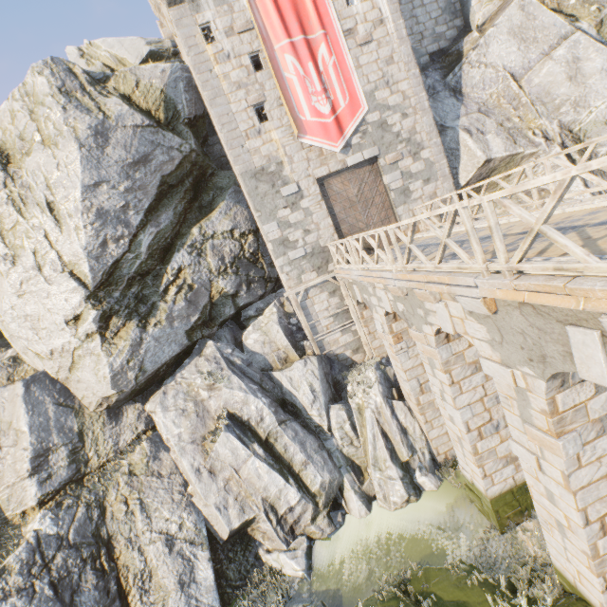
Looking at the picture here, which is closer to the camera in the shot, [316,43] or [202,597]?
[202,597]

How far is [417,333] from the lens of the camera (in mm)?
8297

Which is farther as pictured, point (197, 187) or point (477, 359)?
point (197, 187)

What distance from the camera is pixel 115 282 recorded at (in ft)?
40.0

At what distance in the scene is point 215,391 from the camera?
12555 millimetres

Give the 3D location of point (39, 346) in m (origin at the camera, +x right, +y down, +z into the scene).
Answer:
(-11.33, 1.85, 13.02)

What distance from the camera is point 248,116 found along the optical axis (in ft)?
41.0

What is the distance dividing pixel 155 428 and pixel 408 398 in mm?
10622

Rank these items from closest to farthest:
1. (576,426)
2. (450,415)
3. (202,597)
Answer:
(576,426) < (450,415) < (202,597)

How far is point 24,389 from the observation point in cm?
1293

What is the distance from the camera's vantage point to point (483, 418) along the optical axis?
822 cm

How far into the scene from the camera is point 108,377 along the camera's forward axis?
11.8 m

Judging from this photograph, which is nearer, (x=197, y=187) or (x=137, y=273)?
(x=137, y=273)

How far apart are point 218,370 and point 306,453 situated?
4888 mm

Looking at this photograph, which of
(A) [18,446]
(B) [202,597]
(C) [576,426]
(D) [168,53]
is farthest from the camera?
(D) [168,53]

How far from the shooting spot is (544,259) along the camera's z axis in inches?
169

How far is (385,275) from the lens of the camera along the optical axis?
26.6ft

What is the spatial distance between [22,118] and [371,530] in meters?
21.4

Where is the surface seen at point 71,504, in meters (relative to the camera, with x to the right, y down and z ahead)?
(-8.50, 7.35, 11.12)

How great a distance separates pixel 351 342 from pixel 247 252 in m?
6.57

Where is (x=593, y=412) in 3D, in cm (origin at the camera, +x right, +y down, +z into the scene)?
(475, 178, 498)

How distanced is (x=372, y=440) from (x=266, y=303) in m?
7.86

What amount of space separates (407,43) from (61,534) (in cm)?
2322
